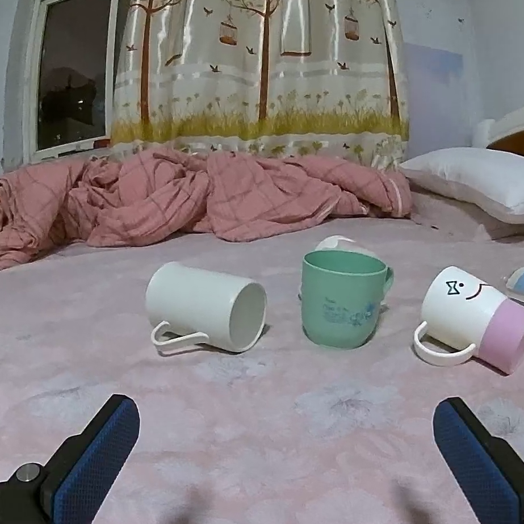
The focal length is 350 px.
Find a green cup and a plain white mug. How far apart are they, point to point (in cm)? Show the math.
Green cup: pixel (343, 284), depth ≈ 33.3 cm
Plain white mug: pixel (221, 310), depth ≈ 32.3 cm
Gap across the image ≈ 11.9 cm
Depth gap = 33.3 - 32.3 = 1.0 cm
Distance = √(gap across the image² + depth gap²) = √(11.9² + 1.0²) = 11.9 cm
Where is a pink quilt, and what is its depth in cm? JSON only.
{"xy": [151, 195], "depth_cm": 93.7}
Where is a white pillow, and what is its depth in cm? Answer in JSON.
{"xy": [517, 189], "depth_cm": 74.4}
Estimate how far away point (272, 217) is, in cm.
101.9
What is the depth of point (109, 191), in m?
1.001
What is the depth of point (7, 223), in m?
0.785
